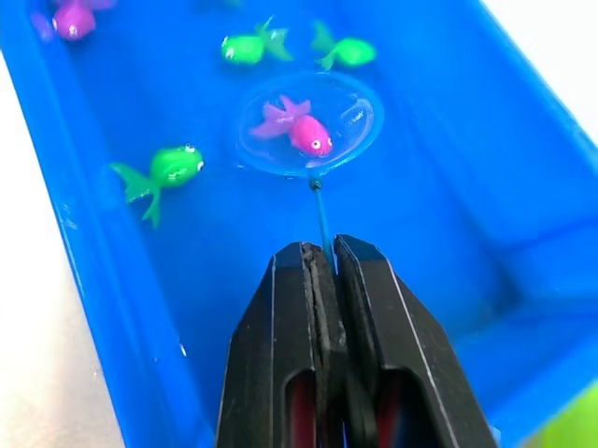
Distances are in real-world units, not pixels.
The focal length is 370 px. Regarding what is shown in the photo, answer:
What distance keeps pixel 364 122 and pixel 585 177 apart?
0.313 feet

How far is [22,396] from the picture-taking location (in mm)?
135

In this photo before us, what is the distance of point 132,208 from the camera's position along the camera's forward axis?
0.530ft

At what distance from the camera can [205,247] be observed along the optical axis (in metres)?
0.160

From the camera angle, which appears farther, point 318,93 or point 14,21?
point 318,93

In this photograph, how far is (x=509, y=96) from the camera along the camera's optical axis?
0.483 feet

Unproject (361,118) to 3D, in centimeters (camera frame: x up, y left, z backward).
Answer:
(5.3, -3.1, -18.6)

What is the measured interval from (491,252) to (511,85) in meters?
0.076

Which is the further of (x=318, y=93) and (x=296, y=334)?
(x=318, y=93)

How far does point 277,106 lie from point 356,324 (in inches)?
5.79

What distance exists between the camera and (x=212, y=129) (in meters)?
0.183

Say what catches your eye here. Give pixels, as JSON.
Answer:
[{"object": "net hoop", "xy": [351, 98]}]

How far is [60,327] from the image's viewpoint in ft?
0.474

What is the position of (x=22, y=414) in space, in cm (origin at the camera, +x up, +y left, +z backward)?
(-7.1, 10.2, -13.3)

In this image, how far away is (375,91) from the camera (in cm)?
20.1

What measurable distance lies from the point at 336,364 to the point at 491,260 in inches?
5.61

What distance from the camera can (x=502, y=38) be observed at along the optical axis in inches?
5.73

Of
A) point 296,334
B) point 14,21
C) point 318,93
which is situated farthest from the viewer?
point 318,93
